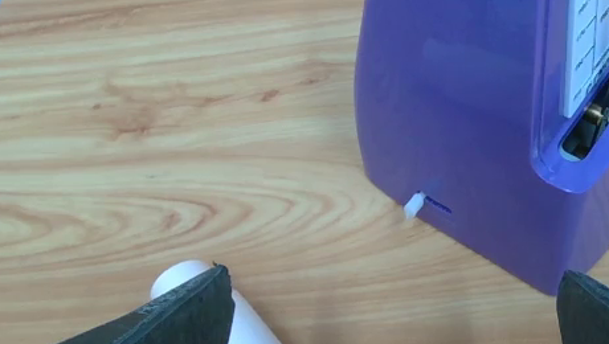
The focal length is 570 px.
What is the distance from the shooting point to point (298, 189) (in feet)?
0.858

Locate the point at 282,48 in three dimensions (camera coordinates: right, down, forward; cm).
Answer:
(-1.0, -6.4, 31.1)

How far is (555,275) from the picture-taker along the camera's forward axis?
194mm

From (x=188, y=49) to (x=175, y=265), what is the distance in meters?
0.139

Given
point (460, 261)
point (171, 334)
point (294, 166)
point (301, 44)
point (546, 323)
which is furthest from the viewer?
point (301, 44)

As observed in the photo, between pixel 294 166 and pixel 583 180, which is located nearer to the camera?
pixel 583 180

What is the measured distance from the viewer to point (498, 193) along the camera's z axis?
0.606 ft

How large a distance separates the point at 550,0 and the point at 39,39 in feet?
1.017

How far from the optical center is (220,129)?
29.2 cm

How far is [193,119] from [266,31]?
0.211ft

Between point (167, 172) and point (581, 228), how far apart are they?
0.190 meters

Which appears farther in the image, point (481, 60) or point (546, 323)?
point (546, 323)

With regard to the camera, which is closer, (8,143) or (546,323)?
(546,323)

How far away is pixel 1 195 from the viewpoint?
0.991 feet

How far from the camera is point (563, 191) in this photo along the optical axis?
161mm

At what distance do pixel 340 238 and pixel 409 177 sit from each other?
0.042 m

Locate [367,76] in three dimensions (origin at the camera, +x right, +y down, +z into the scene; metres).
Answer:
(0.022, -0.033, 0.198)

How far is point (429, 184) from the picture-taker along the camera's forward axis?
21.4cm

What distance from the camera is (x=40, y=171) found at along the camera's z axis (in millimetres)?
304

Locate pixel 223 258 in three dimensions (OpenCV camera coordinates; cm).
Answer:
(-3.4, 3.8, 25.2)

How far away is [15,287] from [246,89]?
138mm

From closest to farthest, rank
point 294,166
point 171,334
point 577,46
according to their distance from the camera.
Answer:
point 171,334 → point 577,46 → point 294,166

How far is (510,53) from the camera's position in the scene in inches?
5.61
